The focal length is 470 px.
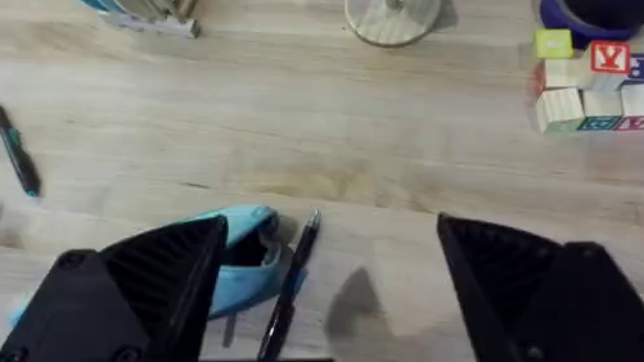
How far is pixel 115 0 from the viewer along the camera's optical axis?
0.480 meters

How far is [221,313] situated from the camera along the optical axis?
378 millimetres

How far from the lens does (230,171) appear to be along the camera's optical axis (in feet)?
1.557

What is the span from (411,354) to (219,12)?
1.374ft

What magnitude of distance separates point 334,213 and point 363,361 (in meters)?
0.132

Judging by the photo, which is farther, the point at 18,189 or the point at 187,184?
the point at 18,189

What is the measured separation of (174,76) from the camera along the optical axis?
0.524 metres

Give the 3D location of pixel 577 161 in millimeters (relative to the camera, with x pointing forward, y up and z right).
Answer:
(420, 18, 230)

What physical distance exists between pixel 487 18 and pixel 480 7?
0.053ft

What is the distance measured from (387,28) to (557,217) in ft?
0.813

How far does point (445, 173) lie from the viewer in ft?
1.432

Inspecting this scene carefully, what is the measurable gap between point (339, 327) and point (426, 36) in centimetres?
30.3

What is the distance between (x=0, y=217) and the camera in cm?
50.3

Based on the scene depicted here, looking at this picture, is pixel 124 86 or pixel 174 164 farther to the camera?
pixel 124 86

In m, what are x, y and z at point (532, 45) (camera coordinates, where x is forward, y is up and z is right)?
(0.463, 0.134, 0.208)

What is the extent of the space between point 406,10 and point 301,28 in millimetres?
114

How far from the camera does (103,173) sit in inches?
19.65

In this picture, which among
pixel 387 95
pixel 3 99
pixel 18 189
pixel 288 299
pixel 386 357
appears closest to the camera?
pixel 386 357

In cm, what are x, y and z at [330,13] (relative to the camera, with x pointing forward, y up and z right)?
(51.5, 18.3, 1.0)

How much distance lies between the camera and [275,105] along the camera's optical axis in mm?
490

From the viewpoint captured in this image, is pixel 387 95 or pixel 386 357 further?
pixel 387 95

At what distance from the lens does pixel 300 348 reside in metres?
0.408

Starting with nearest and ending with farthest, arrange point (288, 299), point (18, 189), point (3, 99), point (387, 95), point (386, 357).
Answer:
point (386, 357), point (288, 299), point (387, 95), point (18, 189), point (3, 99)
